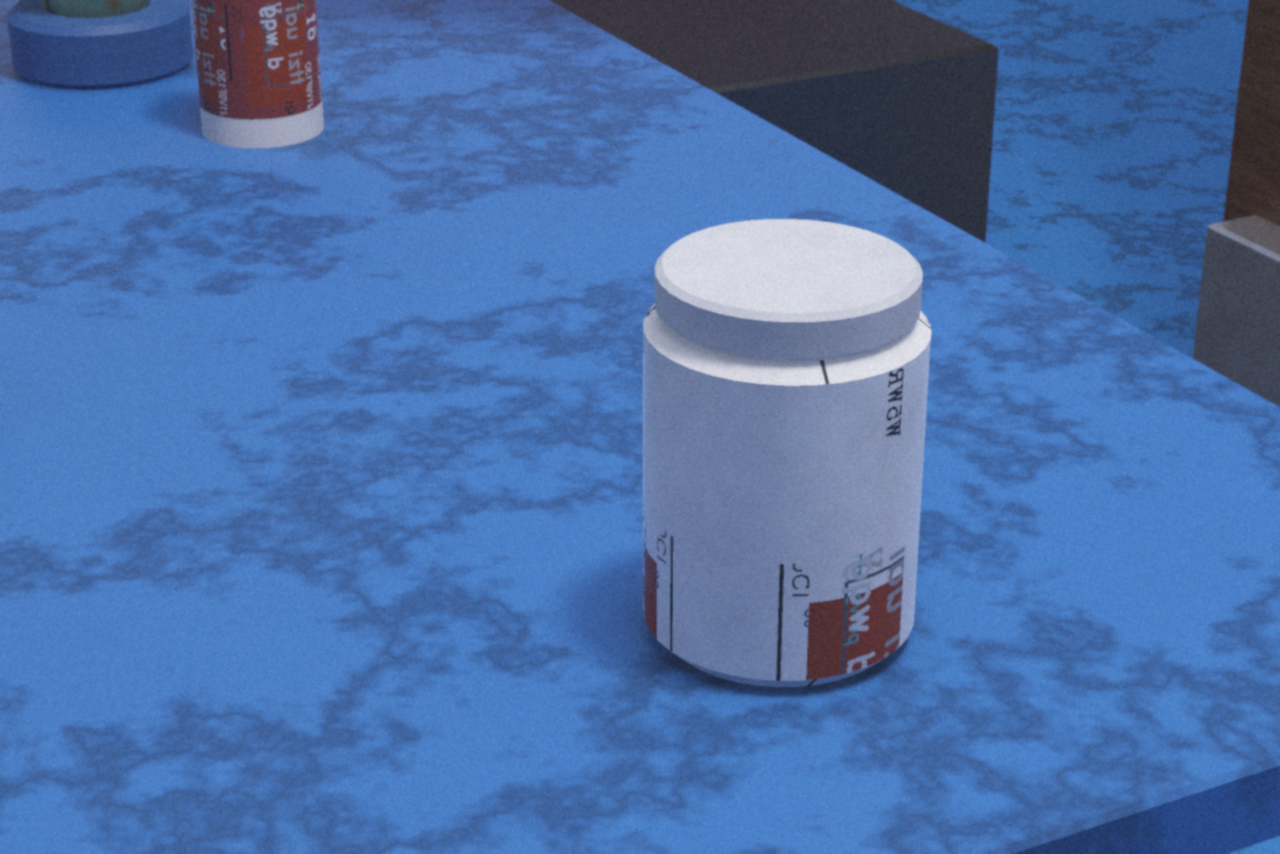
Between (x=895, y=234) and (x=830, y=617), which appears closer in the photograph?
(x=830, y=617)

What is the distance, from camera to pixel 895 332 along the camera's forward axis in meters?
0.67

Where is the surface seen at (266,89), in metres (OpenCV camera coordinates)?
(-0.186, -0.168, 1.155)

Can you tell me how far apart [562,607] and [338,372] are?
20.8 centimetres

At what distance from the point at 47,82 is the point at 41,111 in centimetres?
3.9

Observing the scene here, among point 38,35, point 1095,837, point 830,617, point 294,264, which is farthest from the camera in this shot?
point 38,35

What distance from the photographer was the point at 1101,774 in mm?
665

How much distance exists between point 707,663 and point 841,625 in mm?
43

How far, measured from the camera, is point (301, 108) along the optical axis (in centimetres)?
116.9

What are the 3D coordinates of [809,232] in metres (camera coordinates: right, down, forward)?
(0.052, -0.060, 0.711)

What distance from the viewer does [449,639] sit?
73.3 centimetres

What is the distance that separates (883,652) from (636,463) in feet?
0.54

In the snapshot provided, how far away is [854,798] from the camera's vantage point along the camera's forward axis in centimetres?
65.5

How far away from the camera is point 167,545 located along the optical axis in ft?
2.59

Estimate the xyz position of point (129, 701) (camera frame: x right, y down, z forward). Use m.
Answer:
(-0.154, 0.083, 0.700)

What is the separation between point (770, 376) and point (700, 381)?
0.84 inches

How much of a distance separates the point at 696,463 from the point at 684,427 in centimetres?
1.1

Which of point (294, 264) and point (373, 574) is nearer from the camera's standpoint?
point (373, 574)

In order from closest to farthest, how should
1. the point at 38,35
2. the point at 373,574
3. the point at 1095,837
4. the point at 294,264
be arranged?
the point at 1095,837 < the point at 373,574 < the point at 294,264 < the point at 38,35

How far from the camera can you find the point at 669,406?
68.1cm

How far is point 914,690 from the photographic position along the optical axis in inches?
27.80

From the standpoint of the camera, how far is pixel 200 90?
1.17 meters
